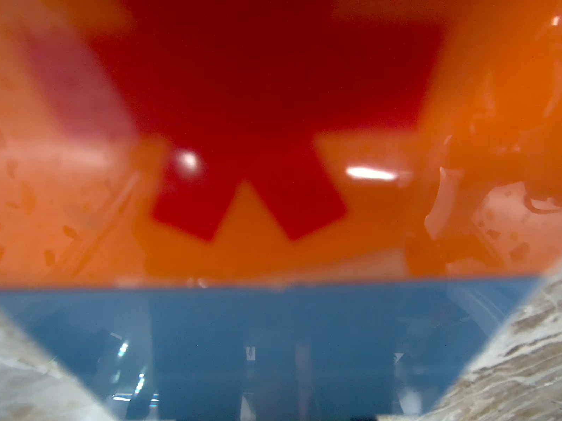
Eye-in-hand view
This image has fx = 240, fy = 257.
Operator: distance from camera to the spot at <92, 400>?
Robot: Depth: 102 mm.
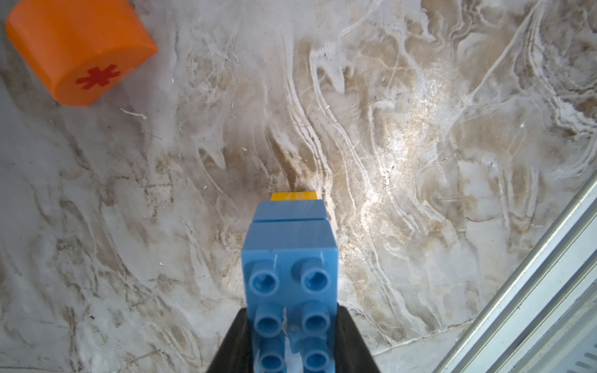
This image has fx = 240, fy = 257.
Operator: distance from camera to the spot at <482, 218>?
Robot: Depth: 180 mm.
